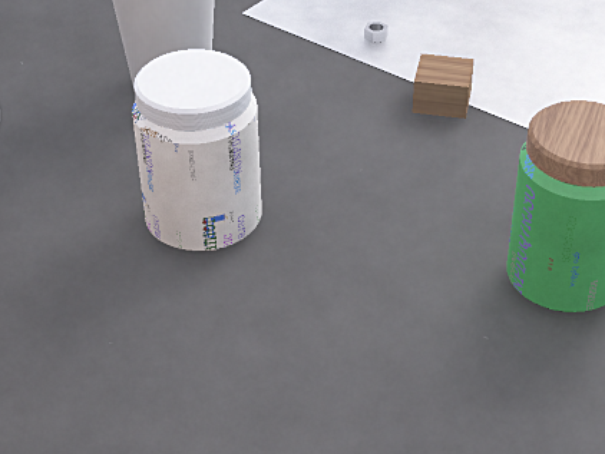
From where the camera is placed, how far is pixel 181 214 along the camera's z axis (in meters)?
0.703

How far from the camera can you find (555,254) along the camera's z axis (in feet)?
2.138

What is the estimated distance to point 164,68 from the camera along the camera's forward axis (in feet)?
2.271

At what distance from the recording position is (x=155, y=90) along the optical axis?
0.675 meters

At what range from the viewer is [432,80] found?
2.680 ft
